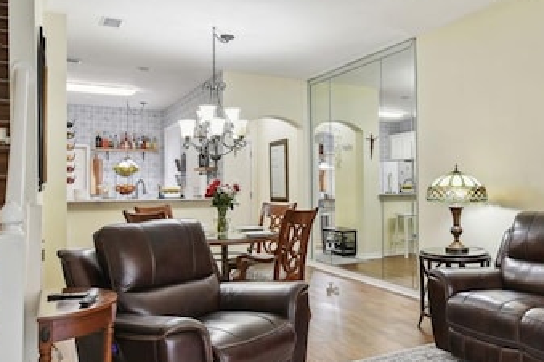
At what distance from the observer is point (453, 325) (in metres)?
3.22

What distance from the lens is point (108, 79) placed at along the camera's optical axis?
813 cm

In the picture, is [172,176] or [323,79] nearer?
[323,79]

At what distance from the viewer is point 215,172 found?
7473 mm

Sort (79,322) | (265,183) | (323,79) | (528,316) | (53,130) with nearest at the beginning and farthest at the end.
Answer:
(79,322) < (528,316) < (53,130) < (323,79) < (265,183)

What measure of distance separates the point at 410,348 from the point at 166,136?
347 inches

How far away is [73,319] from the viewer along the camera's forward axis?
2.18 metres

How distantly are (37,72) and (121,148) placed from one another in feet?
26.8

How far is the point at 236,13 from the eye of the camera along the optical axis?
183 inches

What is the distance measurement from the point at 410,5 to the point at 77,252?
3.37 metres

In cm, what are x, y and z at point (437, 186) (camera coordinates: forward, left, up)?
(417, -147, -5)

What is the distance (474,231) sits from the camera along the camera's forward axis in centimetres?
452

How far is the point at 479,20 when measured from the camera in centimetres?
444

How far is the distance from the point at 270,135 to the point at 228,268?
13.7 ft

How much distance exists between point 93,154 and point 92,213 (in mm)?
5194

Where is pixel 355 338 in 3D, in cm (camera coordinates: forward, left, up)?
(393, -69, -127)

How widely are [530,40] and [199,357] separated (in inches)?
142

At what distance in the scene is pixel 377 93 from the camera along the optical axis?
6009 mm

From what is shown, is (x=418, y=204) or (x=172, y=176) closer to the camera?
(x=418, y=204)

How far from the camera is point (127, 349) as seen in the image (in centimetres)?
249

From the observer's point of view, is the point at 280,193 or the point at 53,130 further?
the point at 280,193

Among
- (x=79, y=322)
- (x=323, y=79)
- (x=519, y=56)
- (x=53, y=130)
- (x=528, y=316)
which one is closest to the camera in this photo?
(x=79, y=322)

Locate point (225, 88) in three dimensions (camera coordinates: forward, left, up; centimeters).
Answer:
(699, 62, 131)
